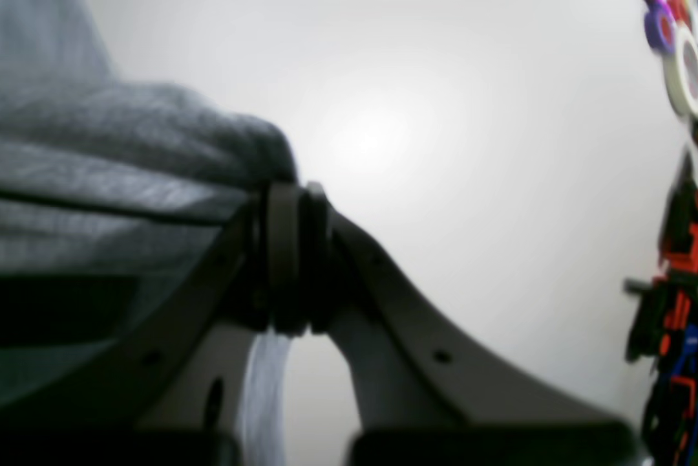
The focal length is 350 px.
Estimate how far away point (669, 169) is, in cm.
45.0
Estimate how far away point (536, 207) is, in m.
0.319
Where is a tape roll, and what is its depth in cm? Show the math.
Location: (684, 76)
Edge pixels: (676, 28), (692, 117)
Apparent size = √((692 - 676)² + (117 - 28)²) = 90 px
Physical size ≈ 11.4 cm
Depth = focal length × physical size / apparent size = 350 × 11.4 / 90 = 44.3 cm
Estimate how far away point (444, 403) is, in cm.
4.9
